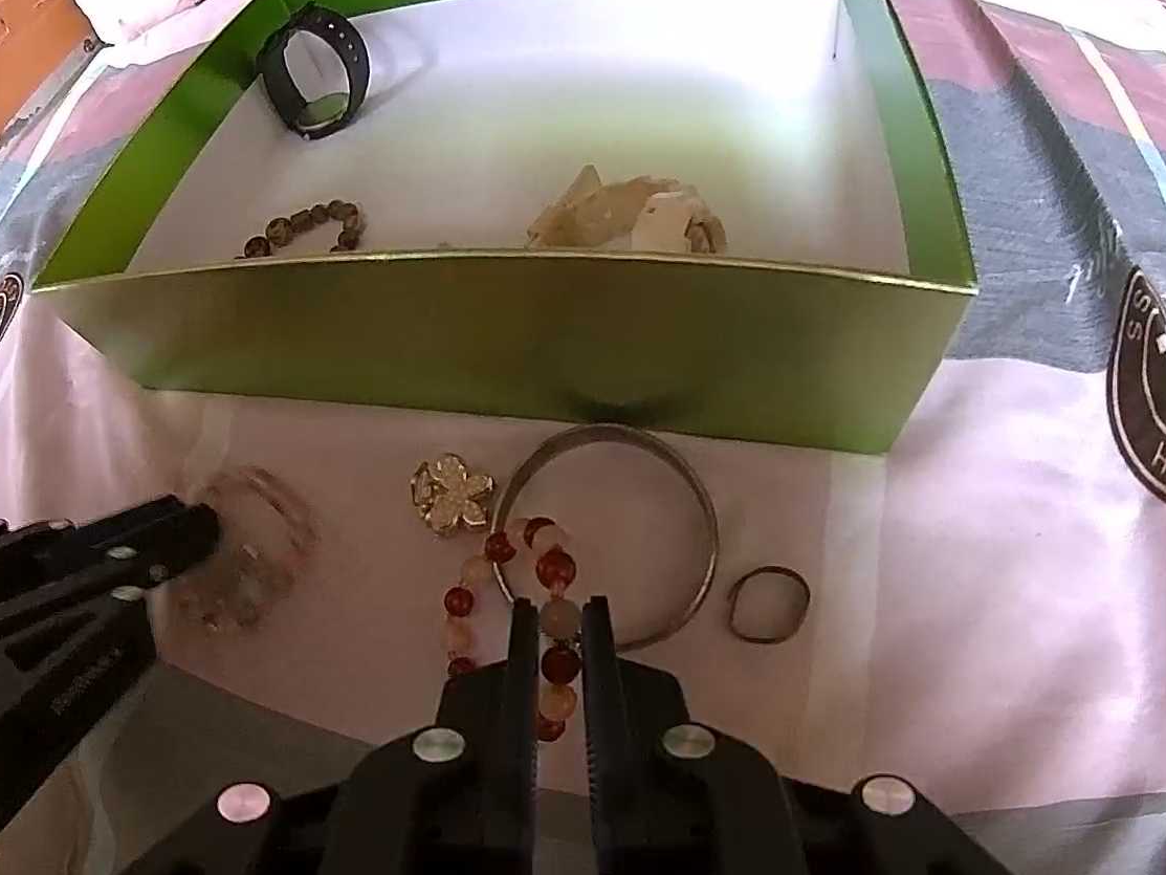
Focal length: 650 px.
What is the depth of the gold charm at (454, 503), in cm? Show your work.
Physical size ≈ 2.2 cm
Edges: (447, 454), (459, 531)
Apparent size = √((459 - 447)² + (531 - 454)²) = 78 px
Distance = focal length × physical size / apparent size = 650 × 2.2 / 78 = 18.3 cm
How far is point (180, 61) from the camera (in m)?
0.39
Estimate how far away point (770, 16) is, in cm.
22.4
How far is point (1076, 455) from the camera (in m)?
0.15
